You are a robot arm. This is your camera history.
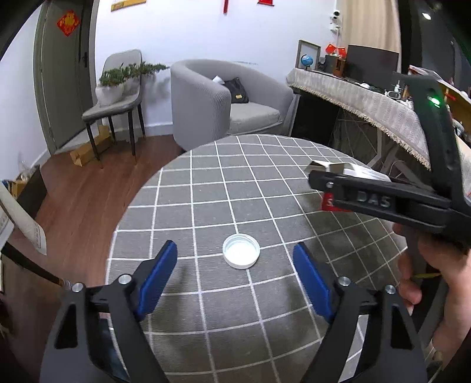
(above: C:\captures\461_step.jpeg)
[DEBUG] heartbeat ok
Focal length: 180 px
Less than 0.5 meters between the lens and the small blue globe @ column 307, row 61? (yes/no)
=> No
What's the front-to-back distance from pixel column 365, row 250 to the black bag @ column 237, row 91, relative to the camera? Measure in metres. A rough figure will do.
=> Approx. 0.99 meters
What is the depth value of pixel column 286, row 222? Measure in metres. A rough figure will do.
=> Approx. 0.18 meters
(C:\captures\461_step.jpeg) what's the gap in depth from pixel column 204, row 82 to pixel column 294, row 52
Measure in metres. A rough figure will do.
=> Approx. 0.47 meters
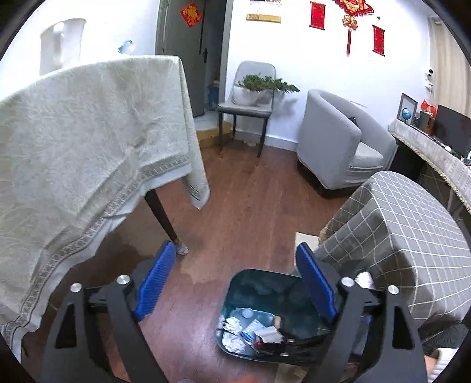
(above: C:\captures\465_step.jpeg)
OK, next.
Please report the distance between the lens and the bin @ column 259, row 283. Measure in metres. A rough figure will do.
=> Approx. 0.45 meters
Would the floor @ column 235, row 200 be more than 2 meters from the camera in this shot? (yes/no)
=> No
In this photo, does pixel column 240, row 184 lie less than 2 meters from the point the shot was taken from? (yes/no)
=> Yes
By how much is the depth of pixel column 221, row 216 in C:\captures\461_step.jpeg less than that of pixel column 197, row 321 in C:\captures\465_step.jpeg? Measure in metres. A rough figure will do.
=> 0.33 meters
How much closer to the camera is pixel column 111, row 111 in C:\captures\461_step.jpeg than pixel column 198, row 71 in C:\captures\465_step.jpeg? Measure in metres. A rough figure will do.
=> 1.24 meters
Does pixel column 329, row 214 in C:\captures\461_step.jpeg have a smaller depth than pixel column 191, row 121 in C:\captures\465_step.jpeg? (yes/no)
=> Yes
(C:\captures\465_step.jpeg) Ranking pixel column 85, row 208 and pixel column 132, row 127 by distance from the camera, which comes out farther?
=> Pixel column 132, row 127
